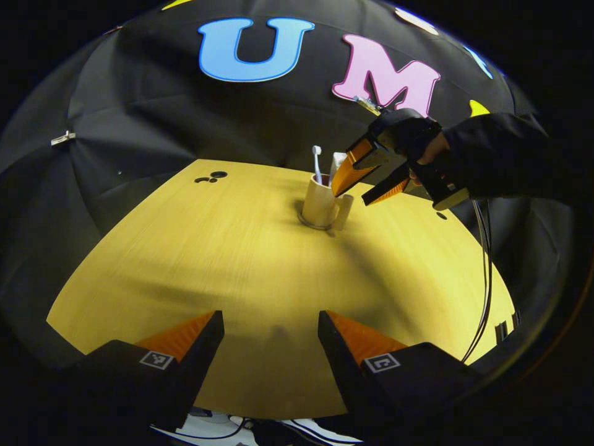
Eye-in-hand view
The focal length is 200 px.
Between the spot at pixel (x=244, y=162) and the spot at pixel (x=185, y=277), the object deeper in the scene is the spot at pixel (x=244, y=162).
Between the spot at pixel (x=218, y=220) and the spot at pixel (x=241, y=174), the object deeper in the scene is the spot at pixel (x=241, y=174).
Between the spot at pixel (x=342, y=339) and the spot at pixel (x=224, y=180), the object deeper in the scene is the spot at pixel (x=224, y=180).
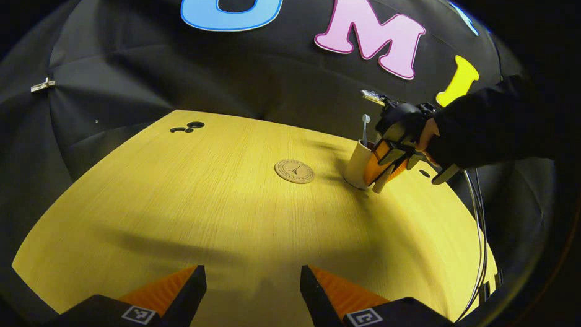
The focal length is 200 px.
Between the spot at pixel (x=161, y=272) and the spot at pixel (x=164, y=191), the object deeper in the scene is the spot at pixel (x=164, y=191).
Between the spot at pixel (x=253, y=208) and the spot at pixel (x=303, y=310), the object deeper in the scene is the spot at pixel (x=253, y=208).
